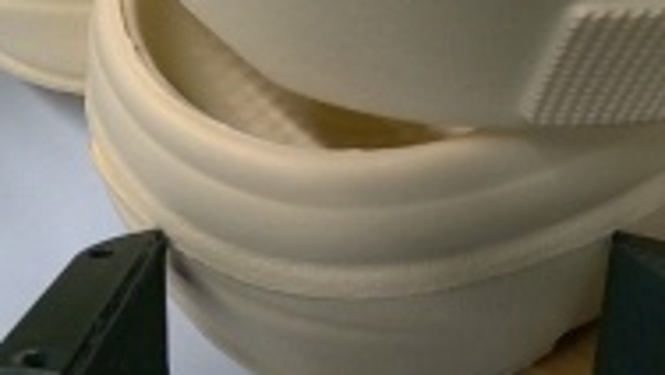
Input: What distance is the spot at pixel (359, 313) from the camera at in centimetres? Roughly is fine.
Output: 9
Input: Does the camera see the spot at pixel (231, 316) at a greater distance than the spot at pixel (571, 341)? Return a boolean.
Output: false
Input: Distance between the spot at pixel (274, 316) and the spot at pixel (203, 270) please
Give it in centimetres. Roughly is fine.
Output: 1
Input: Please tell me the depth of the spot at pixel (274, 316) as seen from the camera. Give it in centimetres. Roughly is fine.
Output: 9
